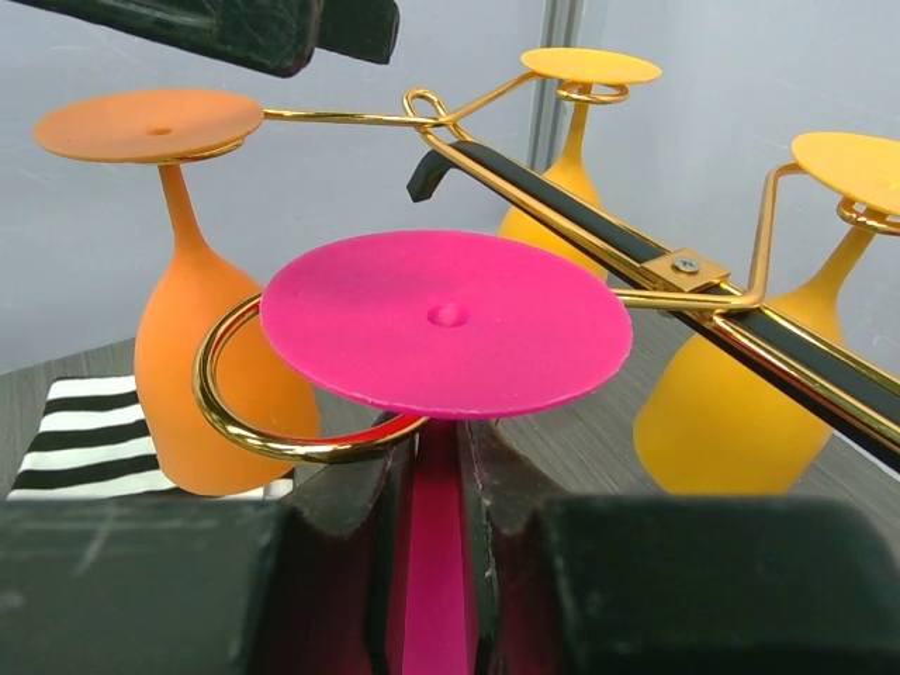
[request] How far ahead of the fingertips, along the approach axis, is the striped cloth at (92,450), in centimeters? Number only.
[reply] 13.3
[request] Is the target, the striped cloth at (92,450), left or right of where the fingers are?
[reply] left
